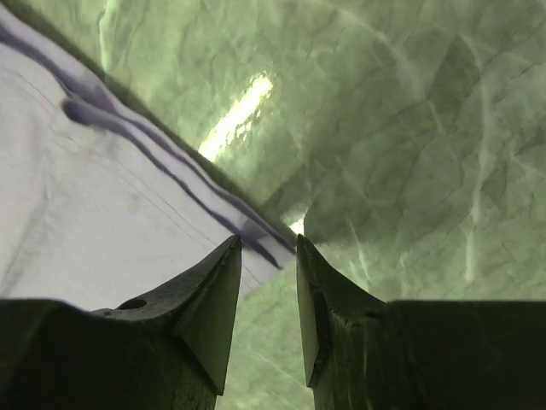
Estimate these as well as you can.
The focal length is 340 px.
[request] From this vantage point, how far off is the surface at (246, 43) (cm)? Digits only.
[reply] 12.0
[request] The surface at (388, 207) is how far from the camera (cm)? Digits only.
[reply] 13.6
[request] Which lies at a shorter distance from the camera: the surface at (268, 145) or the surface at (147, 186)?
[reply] surface at (268, 145)
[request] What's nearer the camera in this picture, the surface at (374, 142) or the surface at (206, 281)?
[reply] surface at (206, 281)
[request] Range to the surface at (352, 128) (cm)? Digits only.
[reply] 12.5
